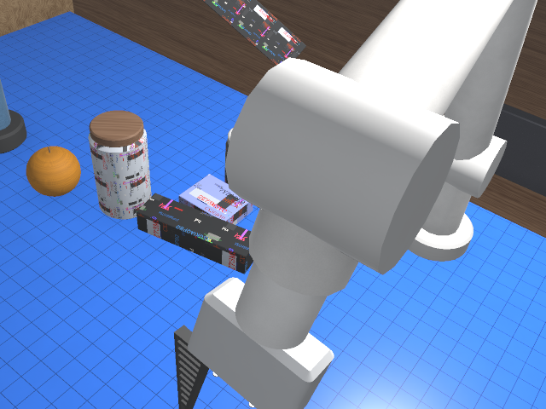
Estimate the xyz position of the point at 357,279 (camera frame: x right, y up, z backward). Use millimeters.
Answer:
(124, -110, -865)

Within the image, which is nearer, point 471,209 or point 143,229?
point 143,229

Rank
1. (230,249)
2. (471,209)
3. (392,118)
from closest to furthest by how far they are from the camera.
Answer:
(392,118), (230,249), (471,209)

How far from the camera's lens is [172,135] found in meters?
1.094

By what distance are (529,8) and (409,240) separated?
1.304ft

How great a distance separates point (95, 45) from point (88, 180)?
18.51 inches

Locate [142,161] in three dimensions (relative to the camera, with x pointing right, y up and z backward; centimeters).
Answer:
(-19.0, 6.3, -86.4)

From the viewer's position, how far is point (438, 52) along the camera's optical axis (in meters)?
0.346

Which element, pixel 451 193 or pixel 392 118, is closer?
pixel 392 118

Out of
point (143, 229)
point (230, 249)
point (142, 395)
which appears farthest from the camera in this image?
point (143, 229)

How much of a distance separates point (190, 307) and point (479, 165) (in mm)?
430

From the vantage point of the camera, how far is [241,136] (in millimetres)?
303

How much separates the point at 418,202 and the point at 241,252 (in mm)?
549

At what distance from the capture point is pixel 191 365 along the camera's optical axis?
0.456 meters

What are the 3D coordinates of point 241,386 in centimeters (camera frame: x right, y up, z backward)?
(-2.1, -12.5, -40.9)

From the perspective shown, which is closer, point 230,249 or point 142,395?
point 142,395

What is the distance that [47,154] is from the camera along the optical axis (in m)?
0.906

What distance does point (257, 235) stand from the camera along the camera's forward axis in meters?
0.342

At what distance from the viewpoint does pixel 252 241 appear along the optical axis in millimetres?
350

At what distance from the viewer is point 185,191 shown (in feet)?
3.078

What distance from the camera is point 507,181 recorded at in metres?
2.183

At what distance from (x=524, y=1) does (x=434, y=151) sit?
0.400 meters

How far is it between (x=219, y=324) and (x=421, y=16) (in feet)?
0.773
